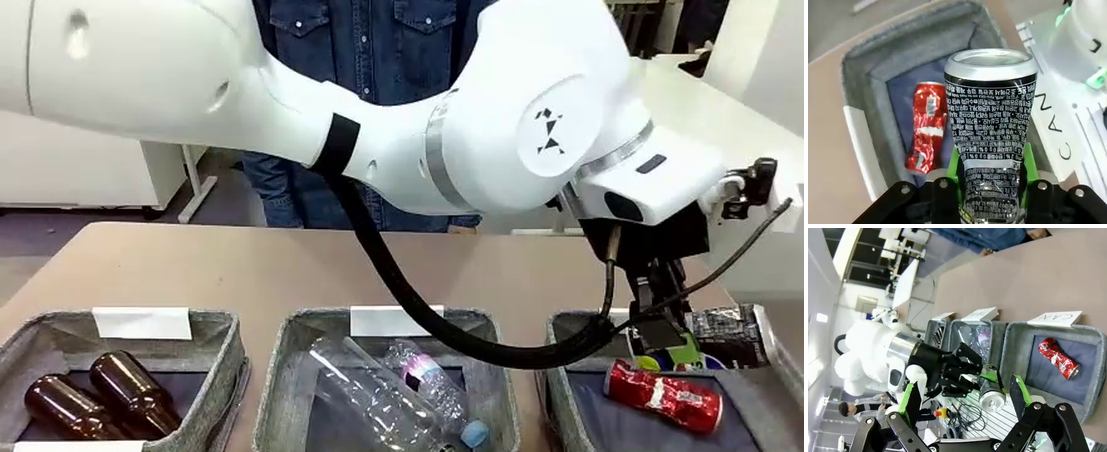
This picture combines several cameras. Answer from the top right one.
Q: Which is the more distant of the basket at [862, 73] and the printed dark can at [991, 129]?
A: the basket
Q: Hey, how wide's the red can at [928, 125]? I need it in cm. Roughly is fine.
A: 4 cm
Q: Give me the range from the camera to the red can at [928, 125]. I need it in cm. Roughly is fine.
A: 33 cm
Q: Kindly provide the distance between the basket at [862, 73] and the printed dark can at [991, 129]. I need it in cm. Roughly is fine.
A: 31 cm
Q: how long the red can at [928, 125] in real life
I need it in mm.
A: 130 mm
